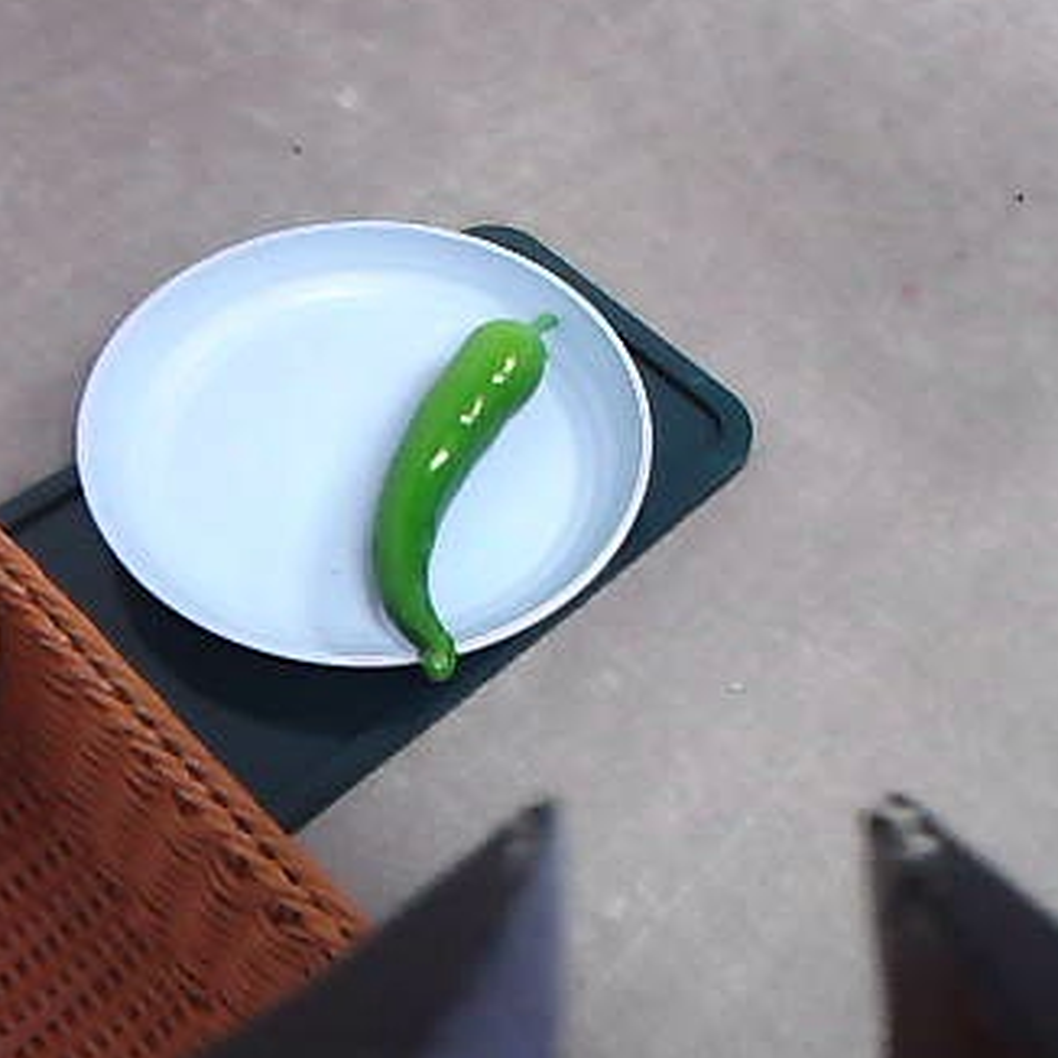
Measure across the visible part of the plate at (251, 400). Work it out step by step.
Real size ~ 20.3 cm
Edges: (79, 444), (650, 444)
Apparent size = 650 - 79 = 571 px
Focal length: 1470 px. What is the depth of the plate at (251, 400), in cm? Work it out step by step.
Distance = focal length * real size / apparent size = 1470 * 20.3 / 571 = 52.3 cm
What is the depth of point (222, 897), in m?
0.409
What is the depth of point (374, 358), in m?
0.581
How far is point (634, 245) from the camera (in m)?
0.641
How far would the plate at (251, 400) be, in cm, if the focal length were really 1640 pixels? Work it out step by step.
Distance = focal length * real size / apparent size = 1640 * 20.3 / 571 = 58.3 cm
